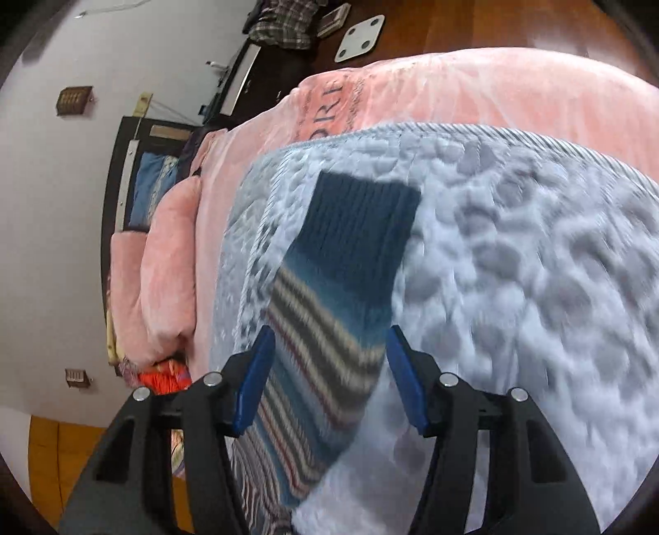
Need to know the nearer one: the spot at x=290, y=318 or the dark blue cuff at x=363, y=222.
dark blue cuff at x=363, y=222
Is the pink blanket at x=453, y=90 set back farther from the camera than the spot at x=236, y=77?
No
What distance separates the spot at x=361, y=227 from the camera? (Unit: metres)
0.164
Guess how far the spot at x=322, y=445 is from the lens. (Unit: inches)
6.7
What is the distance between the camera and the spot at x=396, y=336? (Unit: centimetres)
10.3
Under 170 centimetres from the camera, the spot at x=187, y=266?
Yes
